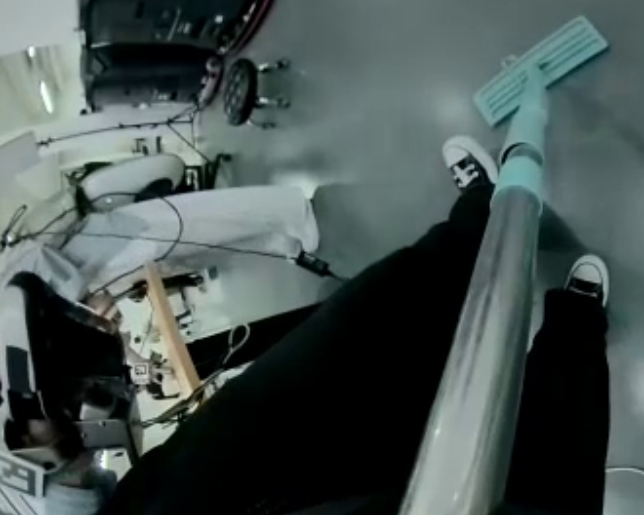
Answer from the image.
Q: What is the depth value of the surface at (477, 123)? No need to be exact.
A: 767 mm
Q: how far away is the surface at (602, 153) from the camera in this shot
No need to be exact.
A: 487 mm
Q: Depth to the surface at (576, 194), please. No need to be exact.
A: 544 mm
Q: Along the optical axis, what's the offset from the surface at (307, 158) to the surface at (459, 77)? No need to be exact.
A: -703 mm
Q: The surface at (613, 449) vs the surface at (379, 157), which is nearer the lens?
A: the surface at (613, 449)
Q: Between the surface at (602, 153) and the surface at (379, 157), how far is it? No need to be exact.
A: 733 mm
